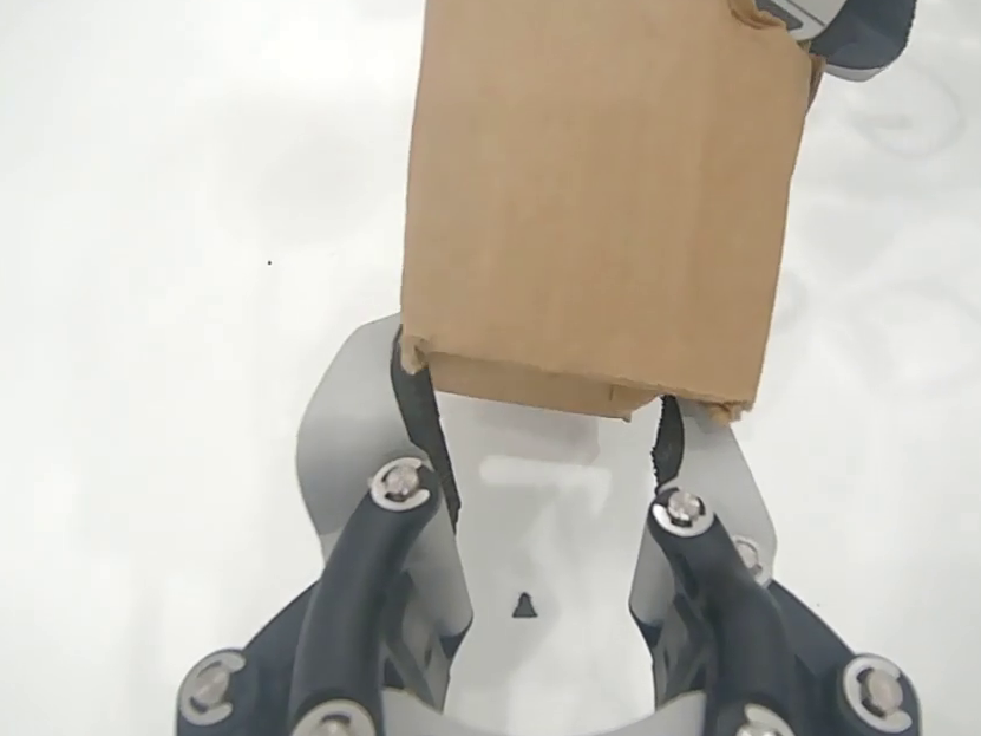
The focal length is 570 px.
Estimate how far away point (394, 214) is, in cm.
22.0
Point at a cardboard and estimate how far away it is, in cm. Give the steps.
Position in the image: (610, 108)
Edge pixels: (413, 120), (788, 191)
Size in the image = sqrt((788 - 413)^2 + (191 - 120)^2) = 382 px
True size ≈ 6.5 cm
Distance from the camera = focal length * true size / size in the image = 570 * 6.5 / 382 = 9.7 cm
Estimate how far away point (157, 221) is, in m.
0.207
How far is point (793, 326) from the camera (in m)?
0.225
